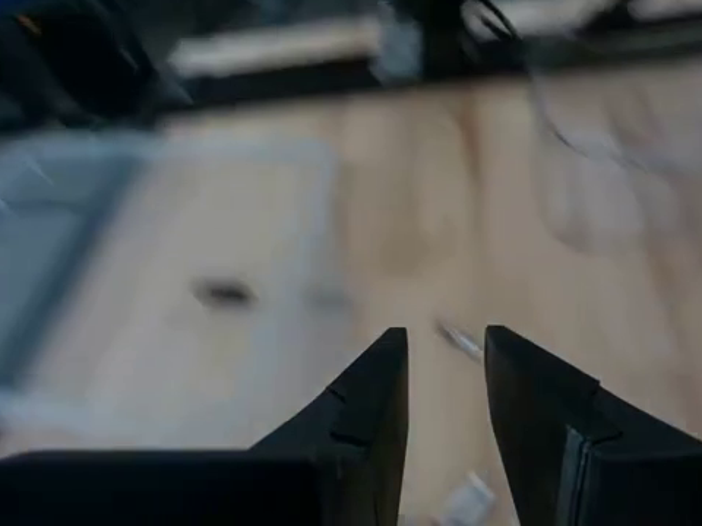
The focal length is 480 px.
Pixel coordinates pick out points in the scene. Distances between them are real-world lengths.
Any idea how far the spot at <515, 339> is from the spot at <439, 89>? roughly 50.6 cm
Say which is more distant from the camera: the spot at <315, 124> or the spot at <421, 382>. the spot at <315, 124>
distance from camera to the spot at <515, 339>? roughly 9.4 cm
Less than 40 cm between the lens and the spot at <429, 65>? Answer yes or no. no
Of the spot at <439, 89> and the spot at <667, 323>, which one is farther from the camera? the spot at <439, 89>
